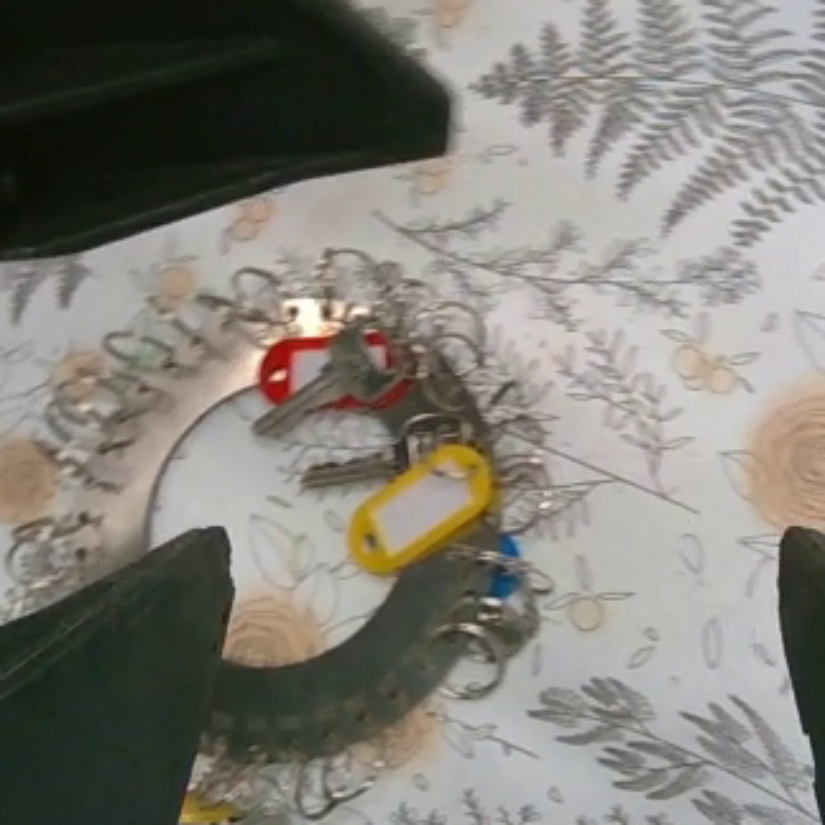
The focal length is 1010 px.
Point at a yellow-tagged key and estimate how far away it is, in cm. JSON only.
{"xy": [443, 491], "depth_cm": 29.1}
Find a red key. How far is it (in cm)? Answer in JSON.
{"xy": [295, 361], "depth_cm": 31.3}
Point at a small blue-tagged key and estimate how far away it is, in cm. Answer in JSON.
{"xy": [504, 581], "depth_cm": 28.4}
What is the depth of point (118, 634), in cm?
10.8
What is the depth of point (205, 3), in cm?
14.6
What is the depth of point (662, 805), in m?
0.262
